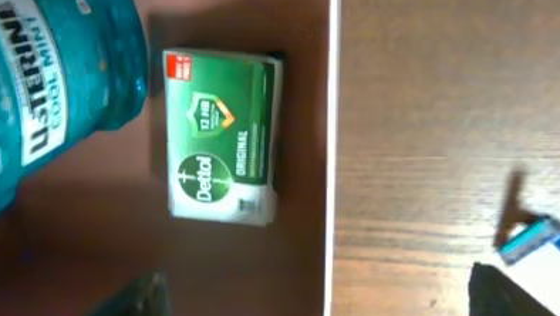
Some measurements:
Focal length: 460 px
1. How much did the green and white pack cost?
I can't tell its price from the photo.
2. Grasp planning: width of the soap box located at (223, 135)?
0.054 m
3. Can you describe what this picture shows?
A green and white Dettol pack and a blue-green Listerine bottle lie in a brown box or tray with a pale edge, next to a wooden surface with a partly visible blue and white item on it.
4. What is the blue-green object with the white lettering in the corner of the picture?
It is a bottle of Listerine mouthwash.
